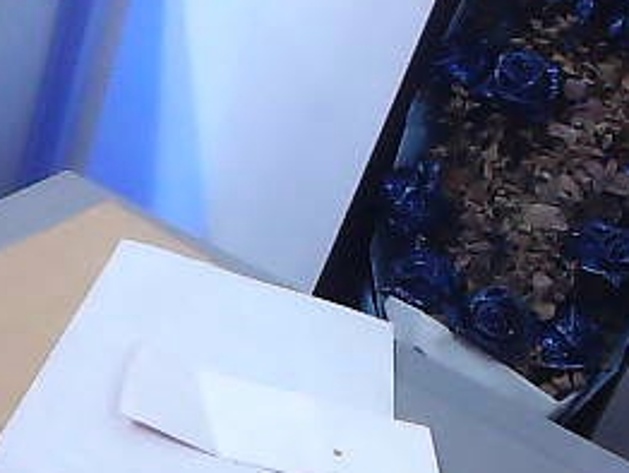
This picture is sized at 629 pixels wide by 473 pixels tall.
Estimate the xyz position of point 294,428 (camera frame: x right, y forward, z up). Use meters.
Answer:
(-0.008, 0.479, -0.082)

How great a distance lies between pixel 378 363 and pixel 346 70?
0.379 metres

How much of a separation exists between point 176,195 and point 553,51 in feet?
1.304

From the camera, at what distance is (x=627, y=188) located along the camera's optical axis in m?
0.693

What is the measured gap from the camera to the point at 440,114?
0.724 m

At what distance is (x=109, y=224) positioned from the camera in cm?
57.7

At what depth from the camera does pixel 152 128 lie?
0.961 metres

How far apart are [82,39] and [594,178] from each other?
1.402 feet

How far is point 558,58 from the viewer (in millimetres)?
703

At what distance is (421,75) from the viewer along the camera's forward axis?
28.08 inches

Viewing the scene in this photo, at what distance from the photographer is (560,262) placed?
698 mm

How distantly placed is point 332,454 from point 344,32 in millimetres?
464

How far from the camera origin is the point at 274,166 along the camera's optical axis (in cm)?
92.4

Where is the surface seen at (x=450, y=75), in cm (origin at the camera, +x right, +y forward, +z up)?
(9.0, 71.5, 10.7)

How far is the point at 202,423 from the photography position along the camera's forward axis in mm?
462

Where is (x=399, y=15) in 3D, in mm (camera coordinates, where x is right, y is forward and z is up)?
(66, 838, 172)

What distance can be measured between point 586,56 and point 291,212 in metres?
0.320
